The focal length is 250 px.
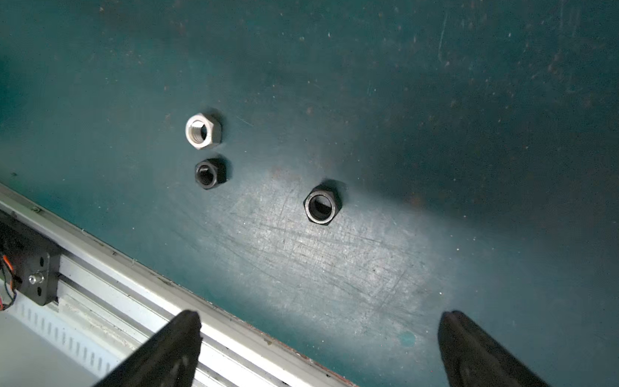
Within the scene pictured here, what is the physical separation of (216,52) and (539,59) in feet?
0.70

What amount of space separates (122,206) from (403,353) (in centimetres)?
27.1

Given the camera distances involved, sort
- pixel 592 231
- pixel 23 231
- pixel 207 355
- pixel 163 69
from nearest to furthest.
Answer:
1. pixel 592 231
2. pixel 163 69
3. pixel 207 355
4. pixel 23 231

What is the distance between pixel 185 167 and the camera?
0.22 meters

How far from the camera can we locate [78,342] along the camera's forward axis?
28.6 centimetres

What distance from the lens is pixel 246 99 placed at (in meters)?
0.19

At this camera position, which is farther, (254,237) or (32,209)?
(32,209)

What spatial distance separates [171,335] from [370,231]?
0.13 m

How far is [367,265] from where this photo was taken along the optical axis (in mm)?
183

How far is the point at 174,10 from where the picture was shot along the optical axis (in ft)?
0.65

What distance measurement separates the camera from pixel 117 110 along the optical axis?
0.23m

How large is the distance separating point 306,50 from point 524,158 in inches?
5.98

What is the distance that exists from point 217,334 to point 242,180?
0.443 ft

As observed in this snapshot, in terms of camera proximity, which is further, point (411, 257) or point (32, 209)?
point (32, 209)

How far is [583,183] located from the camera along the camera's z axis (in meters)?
0.14

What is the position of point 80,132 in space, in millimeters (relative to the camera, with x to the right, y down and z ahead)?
(-220, -55, 245)

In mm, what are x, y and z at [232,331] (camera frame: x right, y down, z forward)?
(-68, 113, 227)

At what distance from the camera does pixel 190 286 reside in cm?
23.4

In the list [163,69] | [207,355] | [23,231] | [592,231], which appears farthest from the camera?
[23,231]

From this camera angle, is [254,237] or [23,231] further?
[23,231]

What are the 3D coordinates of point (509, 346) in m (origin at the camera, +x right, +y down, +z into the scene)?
(0.131, 0.093, 0.164)

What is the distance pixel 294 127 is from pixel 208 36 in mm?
97

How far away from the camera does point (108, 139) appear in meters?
0.24
